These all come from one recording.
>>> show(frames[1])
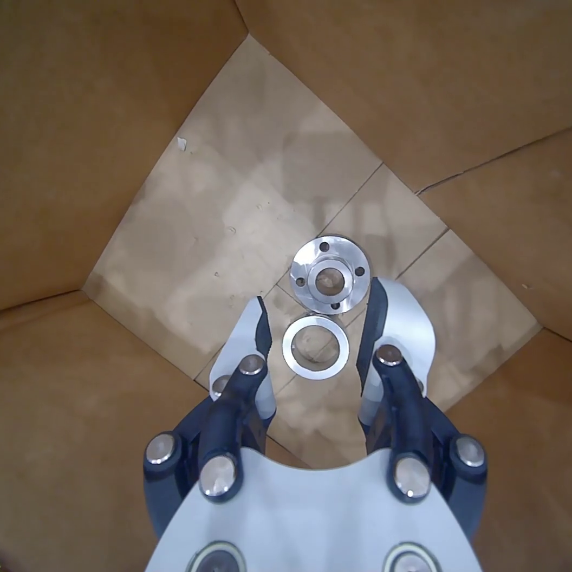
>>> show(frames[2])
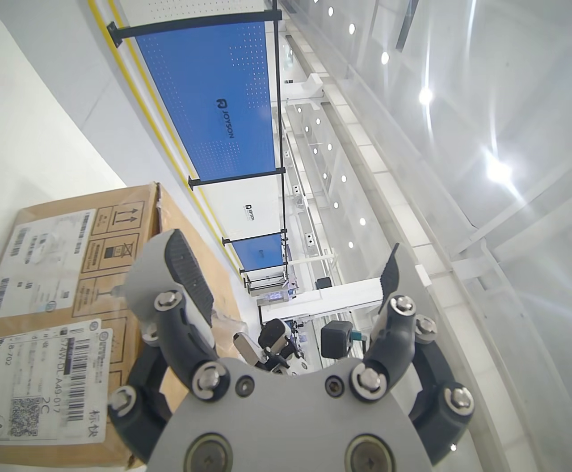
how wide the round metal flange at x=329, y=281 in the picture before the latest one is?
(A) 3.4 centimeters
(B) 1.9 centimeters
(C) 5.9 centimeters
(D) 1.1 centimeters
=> C
